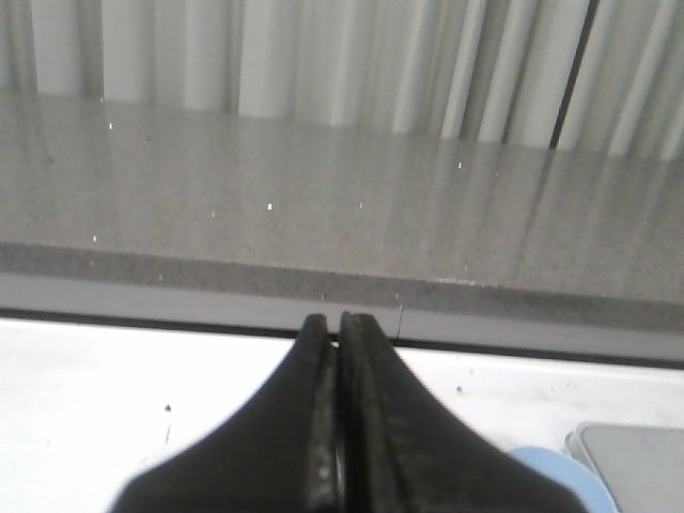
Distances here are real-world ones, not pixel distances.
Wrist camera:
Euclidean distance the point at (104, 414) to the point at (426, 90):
88.8 cm
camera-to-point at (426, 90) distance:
111.6 cm
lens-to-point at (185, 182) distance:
72.3 cm
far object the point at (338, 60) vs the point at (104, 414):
the point at (338, 60)
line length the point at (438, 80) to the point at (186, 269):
76.3 cm
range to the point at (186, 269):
54.2 cm
